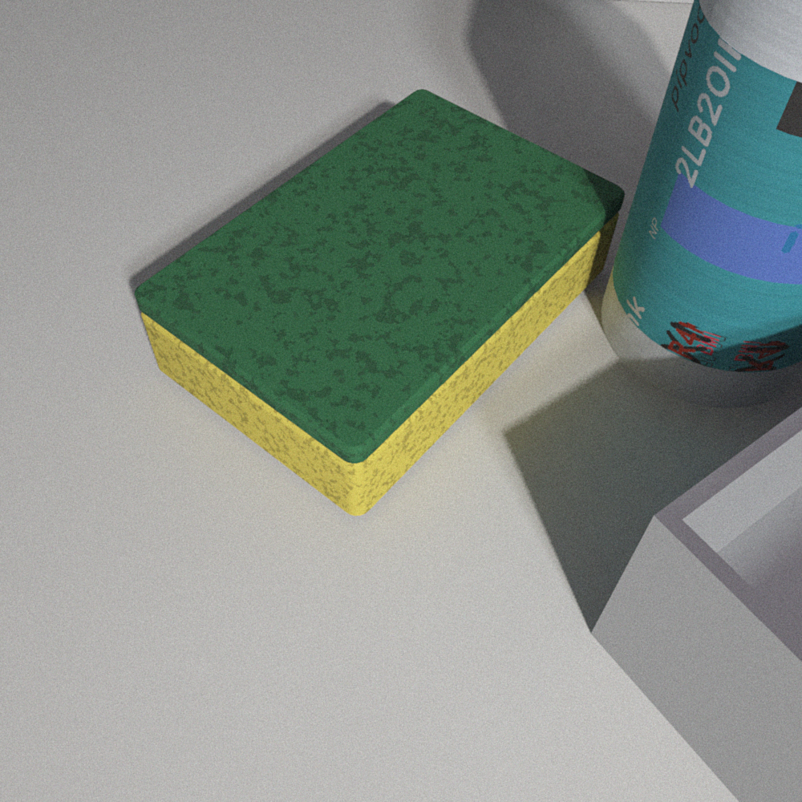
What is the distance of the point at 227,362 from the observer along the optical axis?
18.9 cm

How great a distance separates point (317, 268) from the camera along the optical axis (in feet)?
0.675

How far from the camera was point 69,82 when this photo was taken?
0.980 ft

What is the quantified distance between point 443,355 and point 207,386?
0.058 m

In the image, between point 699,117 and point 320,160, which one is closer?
point 699,117

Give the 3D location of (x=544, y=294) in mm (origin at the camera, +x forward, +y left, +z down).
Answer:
(215, -36, -27)

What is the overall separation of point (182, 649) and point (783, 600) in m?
0.130

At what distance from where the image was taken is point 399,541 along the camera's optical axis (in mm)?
196

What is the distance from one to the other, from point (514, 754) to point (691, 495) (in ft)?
0.213

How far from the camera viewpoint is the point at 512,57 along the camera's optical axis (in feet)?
1.028

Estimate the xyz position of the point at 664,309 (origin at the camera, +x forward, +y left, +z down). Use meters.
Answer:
(0.205, -0.063, -0.022)

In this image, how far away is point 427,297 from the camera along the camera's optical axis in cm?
20.1

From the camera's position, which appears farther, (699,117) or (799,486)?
(799,486)

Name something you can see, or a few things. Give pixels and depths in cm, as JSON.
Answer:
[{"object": "sponge", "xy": [380, 292], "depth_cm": 20.2}]

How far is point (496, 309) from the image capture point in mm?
199

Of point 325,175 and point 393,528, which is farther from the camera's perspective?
point 325,175

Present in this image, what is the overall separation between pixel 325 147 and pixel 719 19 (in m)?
0.149

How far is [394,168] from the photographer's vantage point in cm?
22.8
